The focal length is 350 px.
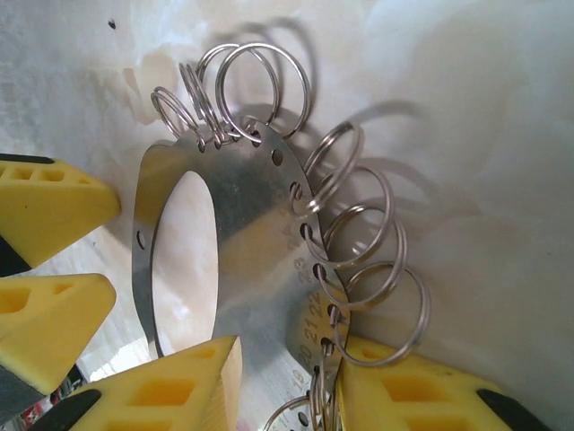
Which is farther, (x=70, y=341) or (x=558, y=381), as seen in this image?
(x=70, y=341)

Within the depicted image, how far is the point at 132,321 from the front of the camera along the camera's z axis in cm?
20.2

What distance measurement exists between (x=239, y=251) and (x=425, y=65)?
0.07 meters

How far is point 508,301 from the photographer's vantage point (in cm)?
6.3

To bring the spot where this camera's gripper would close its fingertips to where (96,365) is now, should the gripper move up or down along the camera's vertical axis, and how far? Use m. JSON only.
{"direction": "down", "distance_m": 0.086}

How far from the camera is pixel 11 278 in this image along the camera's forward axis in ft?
0.39

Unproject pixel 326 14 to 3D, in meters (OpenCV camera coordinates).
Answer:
(0.008, -0.043, 0.074)

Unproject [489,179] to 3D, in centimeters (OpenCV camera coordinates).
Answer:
(3.5, -0.7, 6.0)

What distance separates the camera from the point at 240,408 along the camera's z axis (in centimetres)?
13.4

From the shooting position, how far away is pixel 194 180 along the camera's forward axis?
123mm

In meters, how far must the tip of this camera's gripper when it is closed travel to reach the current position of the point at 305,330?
0.007

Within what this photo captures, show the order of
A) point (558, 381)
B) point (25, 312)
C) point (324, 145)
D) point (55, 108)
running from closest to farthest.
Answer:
point (558, 381)
point (324, 145)
point (25, 312)
point (55, 108)

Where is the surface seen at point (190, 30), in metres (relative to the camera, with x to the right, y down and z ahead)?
(-0.029, -0.057, 0.105)

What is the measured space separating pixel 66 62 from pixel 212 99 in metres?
0.12

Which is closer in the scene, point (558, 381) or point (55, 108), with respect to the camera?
point (558, 381)

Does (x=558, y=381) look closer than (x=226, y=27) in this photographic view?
Yes

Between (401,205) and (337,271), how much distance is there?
2.4 cm

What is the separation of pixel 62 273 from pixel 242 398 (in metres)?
0.24

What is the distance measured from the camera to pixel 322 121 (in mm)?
81

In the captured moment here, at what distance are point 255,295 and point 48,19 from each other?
0.18 m

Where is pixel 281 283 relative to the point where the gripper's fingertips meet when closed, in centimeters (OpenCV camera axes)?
(-0.2, -1.7, 0.7)

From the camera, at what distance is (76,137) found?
194mm

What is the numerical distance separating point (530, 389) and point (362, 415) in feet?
0.10

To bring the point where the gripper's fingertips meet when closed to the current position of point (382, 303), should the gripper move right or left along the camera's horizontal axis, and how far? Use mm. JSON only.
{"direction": "right", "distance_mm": 21}

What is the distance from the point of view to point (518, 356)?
64mm

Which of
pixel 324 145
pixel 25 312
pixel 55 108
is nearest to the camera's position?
pixel 324 145

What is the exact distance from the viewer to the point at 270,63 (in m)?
0.09
